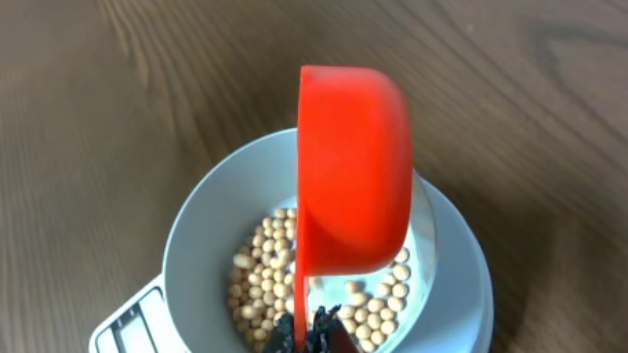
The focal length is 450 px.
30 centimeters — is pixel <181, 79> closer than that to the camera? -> No.
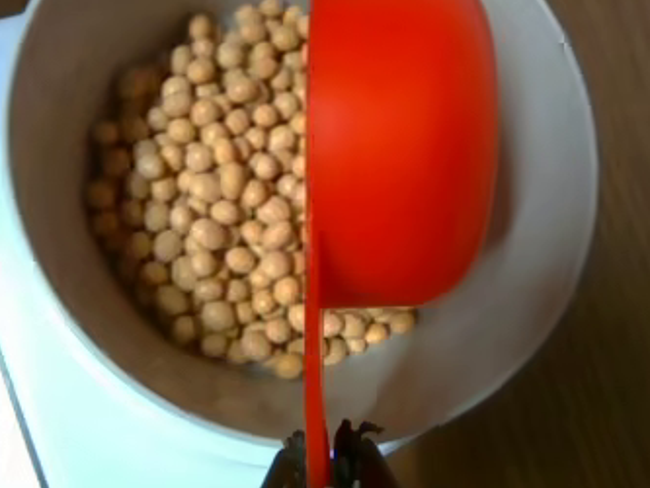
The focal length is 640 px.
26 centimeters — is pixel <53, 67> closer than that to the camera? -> Yes.
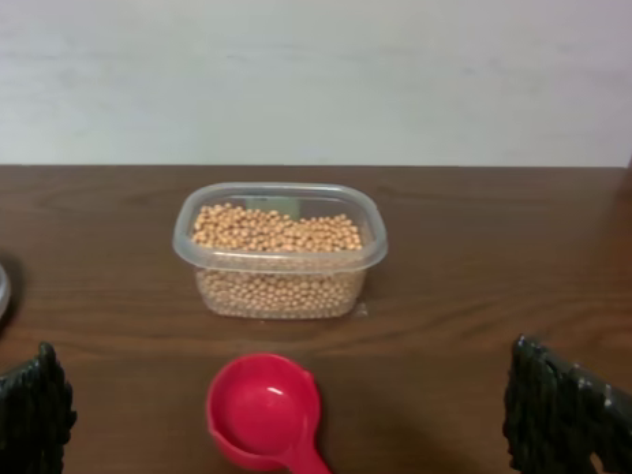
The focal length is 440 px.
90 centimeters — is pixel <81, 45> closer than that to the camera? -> Yes.
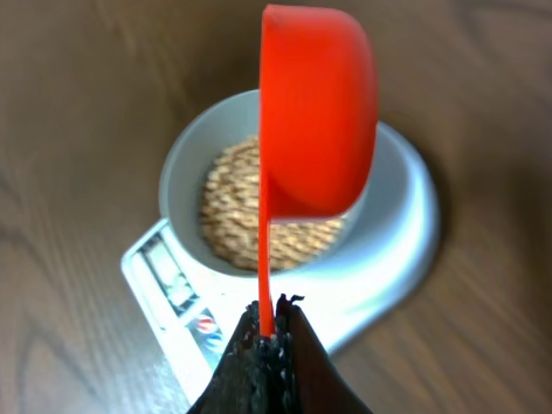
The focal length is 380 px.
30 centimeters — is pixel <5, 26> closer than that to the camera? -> No.
